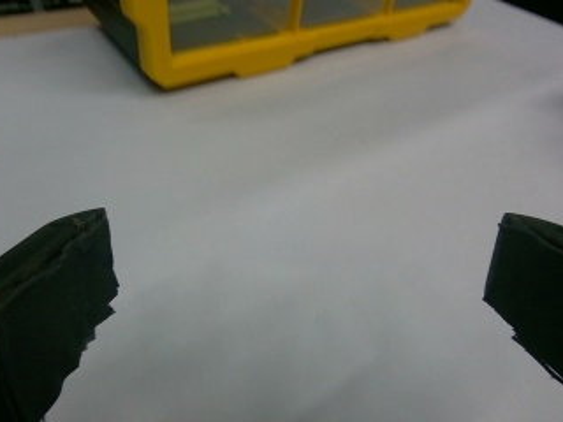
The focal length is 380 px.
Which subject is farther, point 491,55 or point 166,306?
point 491,55

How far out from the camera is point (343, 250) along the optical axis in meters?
0.206

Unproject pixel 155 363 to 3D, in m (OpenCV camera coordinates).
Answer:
(-0.051, 0.062, 0.152)

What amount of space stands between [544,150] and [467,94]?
8.3 cm

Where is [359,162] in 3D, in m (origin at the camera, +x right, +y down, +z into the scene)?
(0.052, -0.033, 0.259)

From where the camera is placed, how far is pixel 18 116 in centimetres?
24.3

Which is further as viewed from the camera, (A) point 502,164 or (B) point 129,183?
(A) point 502,164

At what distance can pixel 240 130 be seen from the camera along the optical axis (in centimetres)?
26.6

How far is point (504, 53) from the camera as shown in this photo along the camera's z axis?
422mm

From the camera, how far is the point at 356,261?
202mm

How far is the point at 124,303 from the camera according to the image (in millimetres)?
167

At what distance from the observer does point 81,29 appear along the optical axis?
13.26 inches

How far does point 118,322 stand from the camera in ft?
0.527

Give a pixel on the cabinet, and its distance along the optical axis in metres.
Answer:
(261, 43), 0.308 metres

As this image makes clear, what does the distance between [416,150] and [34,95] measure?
0.901 feet

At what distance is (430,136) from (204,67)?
6.98 inches

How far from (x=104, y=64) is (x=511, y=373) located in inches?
13.23

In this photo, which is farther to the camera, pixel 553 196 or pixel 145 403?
pixel 553 196
